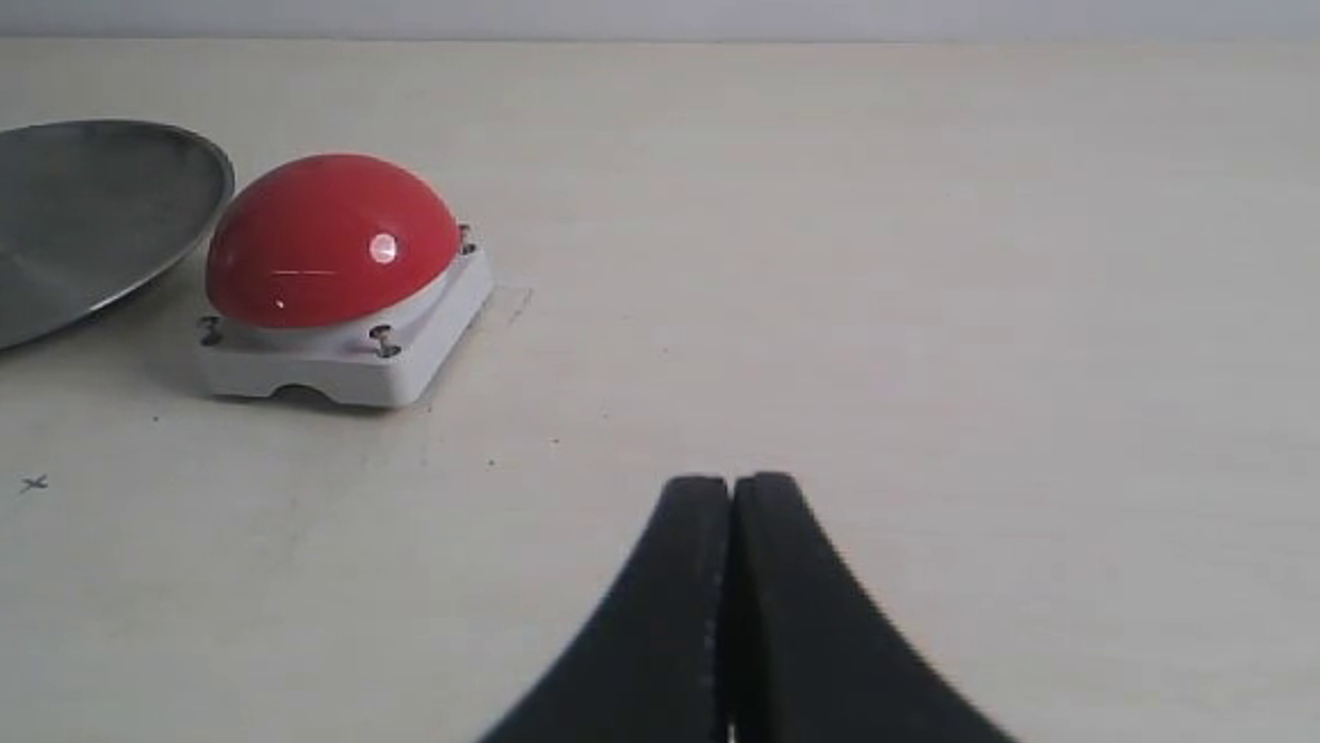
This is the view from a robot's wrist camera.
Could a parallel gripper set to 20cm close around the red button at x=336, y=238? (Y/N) Y
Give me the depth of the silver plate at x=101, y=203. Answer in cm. 54.8cm
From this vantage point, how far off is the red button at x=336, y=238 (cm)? 39.8cm
